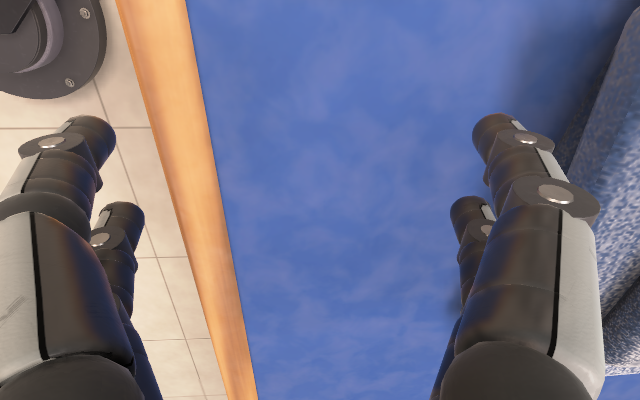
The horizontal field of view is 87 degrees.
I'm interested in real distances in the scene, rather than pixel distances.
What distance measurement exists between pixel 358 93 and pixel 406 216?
15.3 cm

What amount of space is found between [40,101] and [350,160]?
4.005ft

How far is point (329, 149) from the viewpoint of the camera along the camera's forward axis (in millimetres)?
329

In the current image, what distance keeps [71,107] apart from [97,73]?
160 millimetres

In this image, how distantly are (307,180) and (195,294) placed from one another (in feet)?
4.848

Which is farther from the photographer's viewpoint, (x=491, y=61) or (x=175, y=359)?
(x=175, y=359)

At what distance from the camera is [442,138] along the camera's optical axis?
0.328 m

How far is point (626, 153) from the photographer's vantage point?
245mm

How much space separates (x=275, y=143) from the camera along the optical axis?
323 millimetres

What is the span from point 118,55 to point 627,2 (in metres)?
1.168

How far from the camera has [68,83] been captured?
99.8 cm

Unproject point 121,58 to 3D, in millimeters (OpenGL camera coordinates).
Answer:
(-603, 430, -1020)

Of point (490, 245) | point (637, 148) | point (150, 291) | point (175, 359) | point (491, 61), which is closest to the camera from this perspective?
point (490, 245)

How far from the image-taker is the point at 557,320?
48 millimetres

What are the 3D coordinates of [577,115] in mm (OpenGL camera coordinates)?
(237, 78, -309)

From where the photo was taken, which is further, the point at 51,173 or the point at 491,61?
the point at 491,61

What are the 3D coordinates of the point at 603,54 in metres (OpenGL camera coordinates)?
(0.245, 0.126, -0.291)

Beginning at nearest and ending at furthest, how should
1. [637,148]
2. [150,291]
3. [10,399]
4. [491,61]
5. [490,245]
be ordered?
1. [10,399]
2. [490,245]
3. [637,148]
4. [491,61]
5. [150,291]

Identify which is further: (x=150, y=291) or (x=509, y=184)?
(x=150, y=291)

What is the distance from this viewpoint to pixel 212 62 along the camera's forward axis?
0.280 meters

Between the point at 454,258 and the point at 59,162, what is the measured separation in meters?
0.417

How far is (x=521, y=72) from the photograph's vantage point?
0.972ft

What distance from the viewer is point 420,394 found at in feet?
2.006
